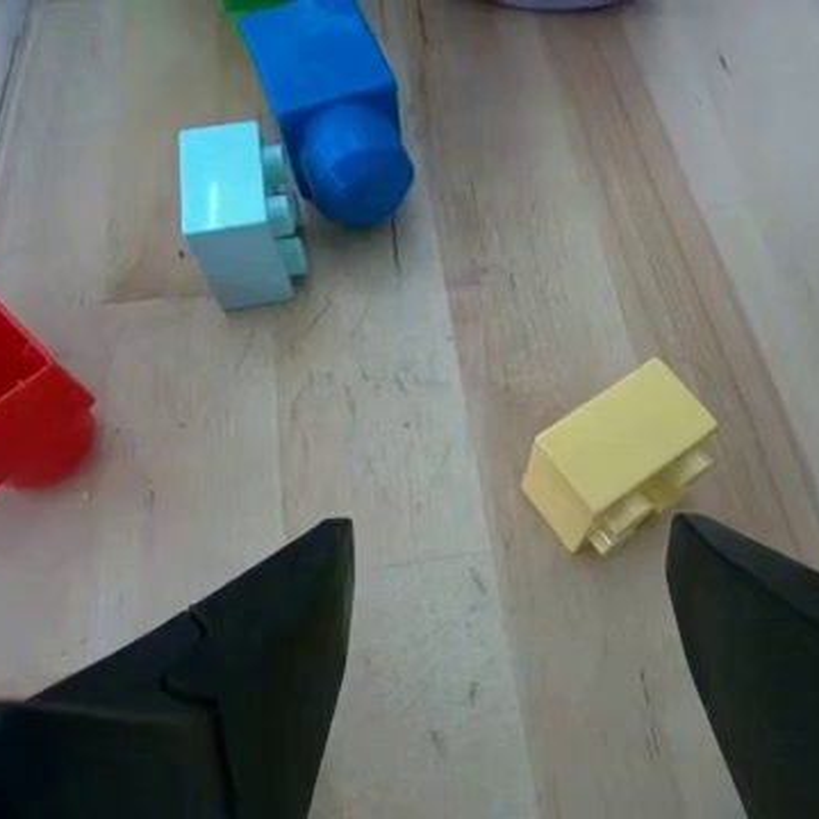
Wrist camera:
1. How long does the yellow brick at (617, 462) measure from end to end (centimetres)? A rough figure will do.
4
2. Which has the lower depth value, the yellow brick at (617, 462) or the square blue plastic brick at (319, 60)?
yellow brick
3. Taking depth into account, what's the distance between the yellow brick at (617, 462) and the square blue plastic brick at (319, 60) (centimetres)? A rough figure will do.
13
4. 1 centimetre of clearance, enough for the yellow brick at (617, 462)?
no
